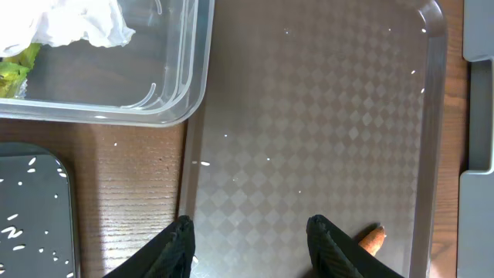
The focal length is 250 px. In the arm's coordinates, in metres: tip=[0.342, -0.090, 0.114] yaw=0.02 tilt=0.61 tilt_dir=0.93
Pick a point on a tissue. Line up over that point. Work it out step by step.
Tissue: at (77, 23)
Going straight down, the gripper lands at: (190, 181)
Error right in the picture ~ -0.071 m
Error up in the picture ~ 0.096 m
Picture right, in the arm's axes = (cos(yaw), sin(yaw)) = (cos(0.02), sin(0.02)) = (1.000, 0.020)
Picture up, in the arm's axes = (-sin(yaw), cos(yaw)) = (-0.020, 1.000)
Move = error right * picture right + error up * picture up = -0.071 * (1.000, 0.020) + 0.096 * (-0.020, 1.000) = (-0.073, 0.095) m
New position = tip + move = (0.342, -0.090) + (-0.073, 0.095) = (0.269, 0.005) m
Distance to move = sqrt((-0.073)**2 + 0.095**2) = 0.120 m
Already lined up (within 0.02 m)? 0.120 >= 0.02, so no
